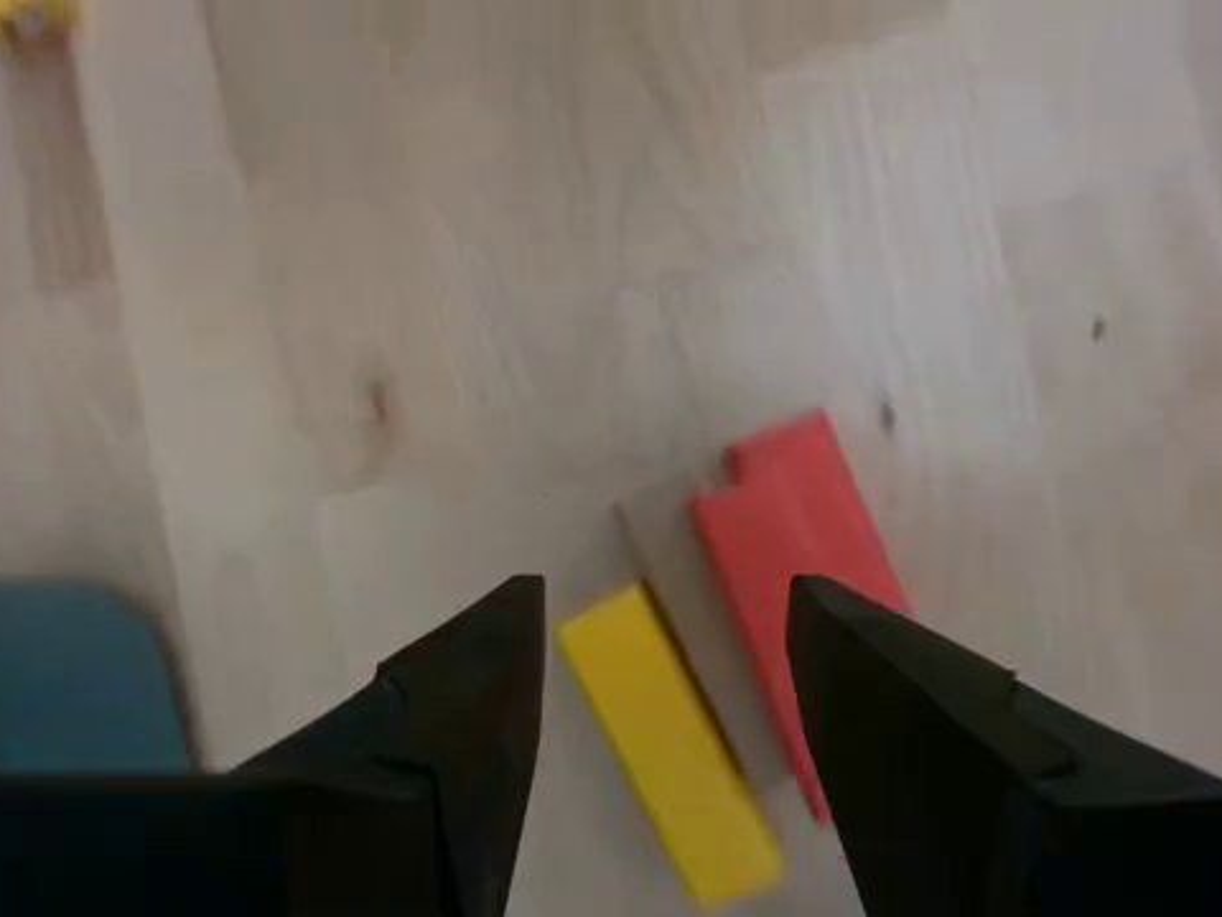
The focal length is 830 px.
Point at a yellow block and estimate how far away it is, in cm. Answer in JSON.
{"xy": [619, 648], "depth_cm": 19.0}
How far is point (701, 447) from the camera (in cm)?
20.3
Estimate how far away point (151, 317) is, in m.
0.233
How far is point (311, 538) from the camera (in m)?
0.222
